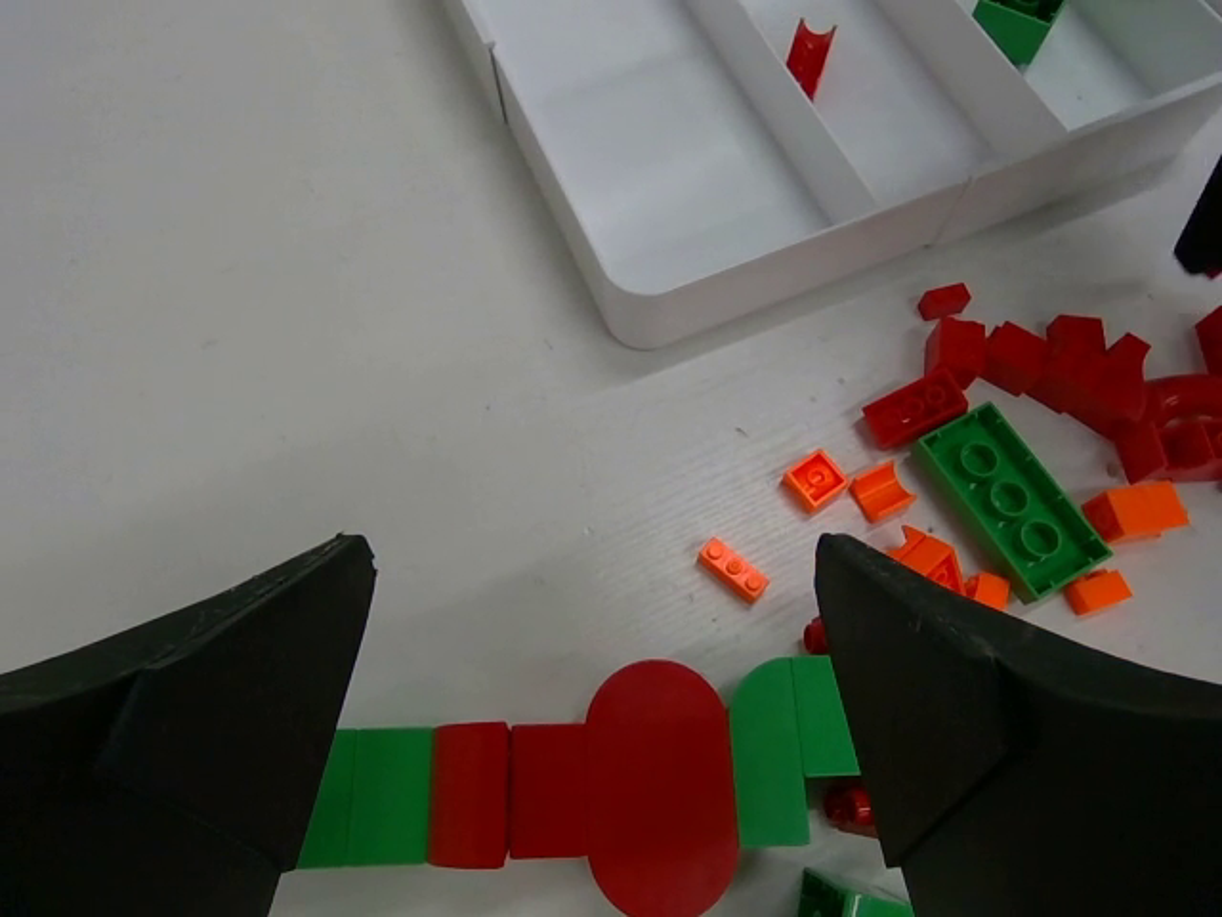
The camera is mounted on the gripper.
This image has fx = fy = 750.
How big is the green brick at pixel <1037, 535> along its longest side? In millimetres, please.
Approximately 64 mm.
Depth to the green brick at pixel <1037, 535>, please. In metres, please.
0.248 m.
